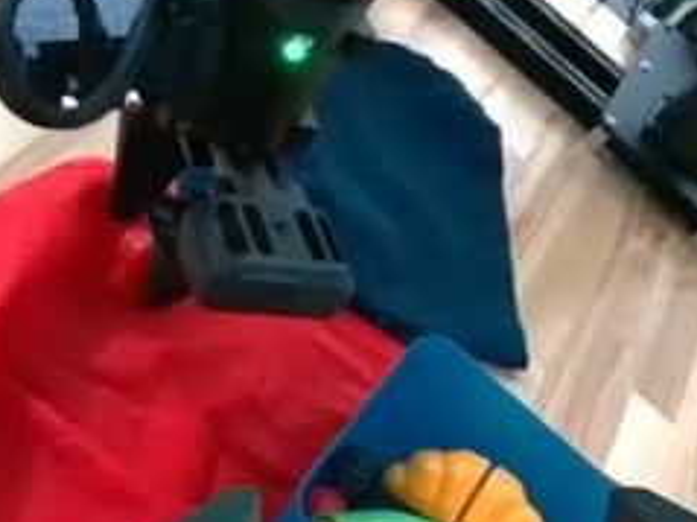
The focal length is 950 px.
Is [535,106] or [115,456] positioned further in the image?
[535,106]

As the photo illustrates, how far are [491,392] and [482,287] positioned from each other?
0.461 ft

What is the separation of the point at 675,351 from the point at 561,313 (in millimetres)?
95

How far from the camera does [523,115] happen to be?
680 mm

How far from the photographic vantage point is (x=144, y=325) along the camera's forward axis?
1.330 ft

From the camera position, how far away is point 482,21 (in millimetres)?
716

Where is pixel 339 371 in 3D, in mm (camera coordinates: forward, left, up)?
(445, 4, -53)

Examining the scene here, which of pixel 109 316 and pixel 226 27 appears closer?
pixel 226 27

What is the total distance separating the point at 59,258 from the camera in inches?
15.01

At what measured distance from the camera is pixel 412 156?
572 mm

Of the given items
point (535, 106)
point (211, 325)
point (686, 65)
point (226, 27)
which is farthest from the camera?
point (686, 65)

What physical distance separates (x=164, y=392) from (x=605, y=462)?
0.252 meters

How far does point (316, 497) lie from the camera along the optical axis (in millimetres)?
379

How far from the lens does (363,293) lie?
18.69 inches

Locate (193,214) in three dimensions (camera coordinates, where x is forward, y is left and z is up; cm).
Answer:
(31.8, 5.1, 1.5)

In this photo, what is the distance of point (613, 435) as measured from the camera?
523mm

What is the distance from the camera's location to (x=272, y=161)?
0.353m

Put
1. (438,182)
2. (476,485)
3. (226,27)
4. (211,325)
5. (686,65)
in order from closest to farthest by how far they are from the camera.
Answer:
(226,27)
(476,485)
(211,325)
(438,182)
(686,65)

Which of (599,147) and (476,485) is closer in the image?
(476,485)

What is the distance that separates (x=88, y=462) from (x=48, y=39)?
0.491 ft

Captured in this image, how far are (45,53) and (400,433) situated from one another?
0.696 feet

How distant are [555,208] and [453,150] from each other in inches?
3.34

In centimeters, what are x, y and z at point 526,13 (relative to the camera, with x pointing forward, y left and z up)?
(74.0, -13.5, 18.6)
